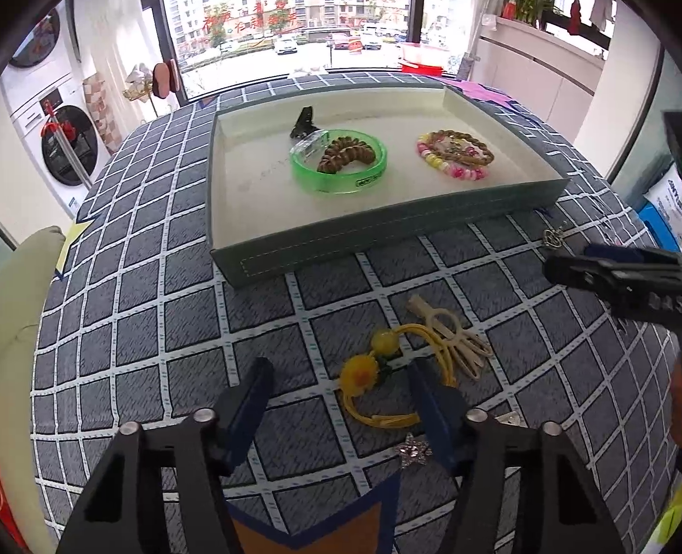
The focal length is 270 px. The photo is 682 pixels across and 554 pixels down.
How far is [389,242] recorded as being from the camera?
16.0 cm

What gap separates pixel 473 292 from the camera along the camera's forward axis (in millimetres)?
144

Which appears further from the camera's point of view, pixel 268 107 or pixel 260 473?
pixel 268 107

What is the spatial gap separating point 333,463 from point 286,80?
19.83 inches

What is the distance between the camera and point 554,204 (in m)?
0.194

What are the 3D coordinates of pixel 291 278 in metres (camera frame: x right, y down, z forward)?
(-0.027, 0.001, 0.150)

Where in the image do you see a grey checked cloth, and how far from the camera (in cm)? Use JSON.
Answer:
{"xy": [131, 300], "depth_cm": 14.3}

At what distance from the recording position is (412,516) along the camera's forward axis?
3.21 inches

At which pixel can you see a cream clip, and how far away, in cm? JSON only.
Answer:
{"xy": [451, 335], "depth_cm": 12.8}

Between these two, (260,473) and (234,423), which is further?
(260,473)

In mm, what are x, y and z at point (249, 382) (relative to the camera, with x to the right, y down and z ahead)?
(-35, 40, 93)

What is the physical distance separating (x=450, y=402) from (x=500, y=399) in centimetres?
5.7

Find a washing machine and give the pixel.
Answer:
(68, 146)

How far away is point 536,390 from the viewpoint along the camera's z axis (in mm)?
110

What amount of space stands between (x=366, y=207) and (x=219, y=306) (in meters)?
0.112

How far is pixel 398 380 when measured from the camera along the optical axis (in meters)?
0.118

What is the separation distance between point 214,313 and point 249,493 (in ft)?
0.317

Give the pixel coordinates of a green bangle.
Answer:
(338, 167)

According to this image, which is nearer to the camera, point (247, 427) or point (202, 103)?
point (247, 427)

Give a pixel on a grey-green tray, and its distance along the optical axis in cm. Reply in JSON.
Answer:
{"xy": [381, 230], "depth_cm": 14.7}

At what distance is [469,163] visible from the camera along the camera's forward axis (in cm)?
20.3

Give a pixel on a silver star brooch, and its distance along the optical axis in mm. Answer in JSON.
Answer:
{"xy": [413, 450], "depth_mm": 98}

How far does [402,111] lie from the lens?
10.75 inches
